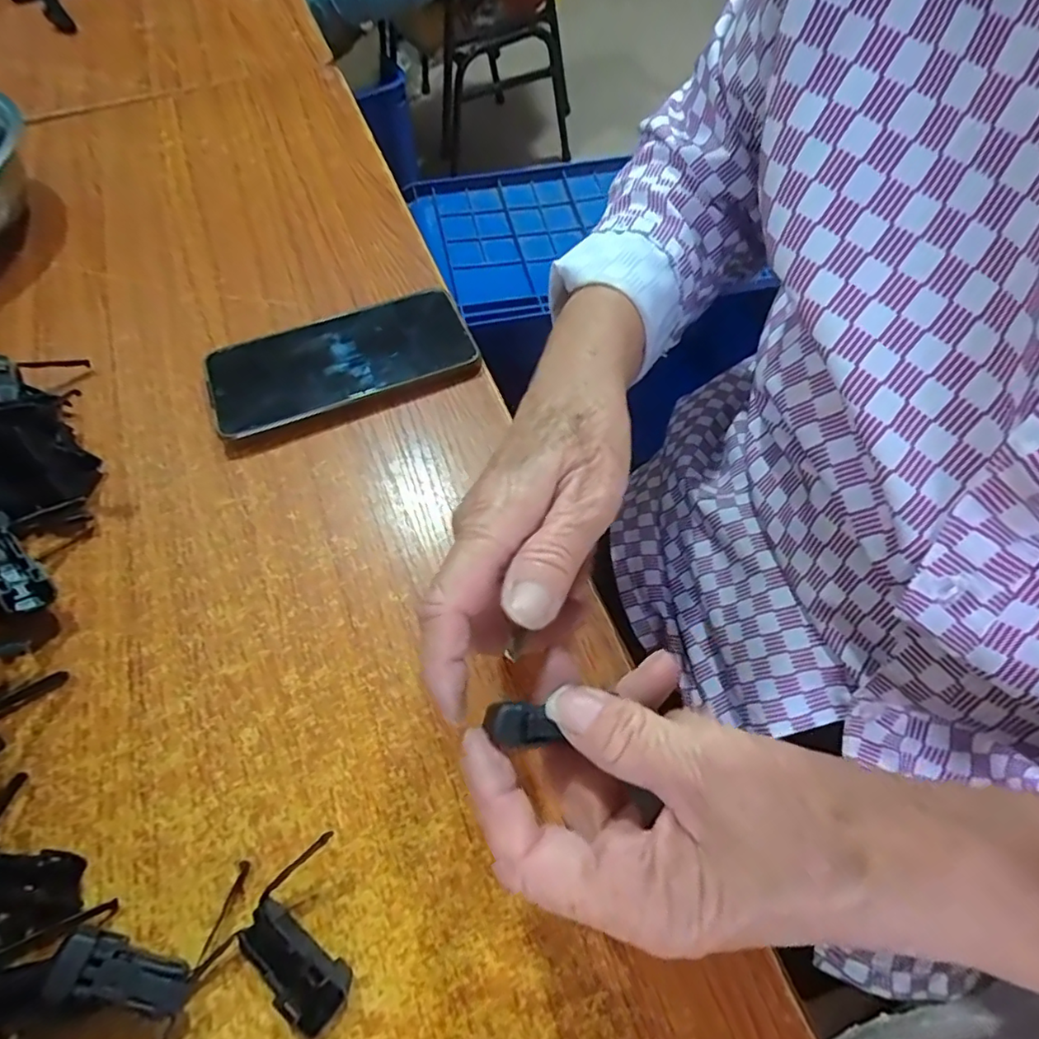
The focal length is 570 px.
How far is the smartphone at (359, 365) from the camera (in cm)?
36.6
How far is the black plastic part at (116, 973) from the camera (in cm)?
20.2
